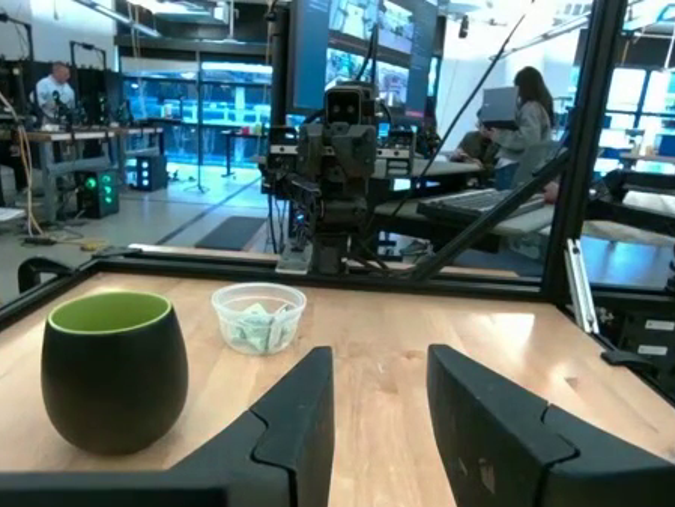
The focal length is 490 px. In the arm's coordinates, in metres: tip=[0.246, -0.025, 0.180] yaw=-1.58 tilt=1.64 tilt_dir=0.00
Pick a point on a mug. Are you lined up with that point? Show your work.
Mug: at (115, 354)
Where the gripper would land if lowered vertically: below the image
Gap right in the image ~ -0.148 m
Gap up in the image ~ 0.195 m
Image right, in the arm's axes = (cos(yaw), sin(yaw)) = (cos(-1.58), sin(-1.58)) = (-0.009, -1.000)
Image up, in the arm's axes = (-sin(yaw), cos(yaw)) = (1.000, -0.009)
Move = gap right * image right + gap up * image up = -0.148 * (-0.009, -1.000) + 0.195 * (1.000, -0.009) = (0.196, 0.146) m
Target = tip + move = (0.246, -0.025) + (0.196, 0.146) = (0.442, 0.121) m
Length of the move = sqrt(0.196**2 + 0.146**2) = 0.244 m
Lined up (within 0.02 m)? 0.244 >= 0.02, so no
